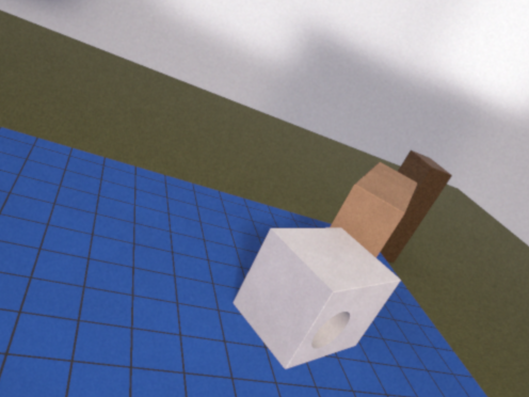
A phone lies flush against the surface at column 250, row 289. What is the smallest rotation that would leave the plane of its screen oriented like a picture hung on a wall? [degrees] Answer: 0
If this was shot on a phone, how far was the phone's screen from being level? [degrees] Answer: 69
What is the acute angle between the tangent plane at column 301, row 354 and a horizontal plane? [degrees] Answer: 90
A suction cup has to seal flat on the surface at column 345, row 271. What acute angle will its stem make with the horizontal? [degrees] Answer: 90
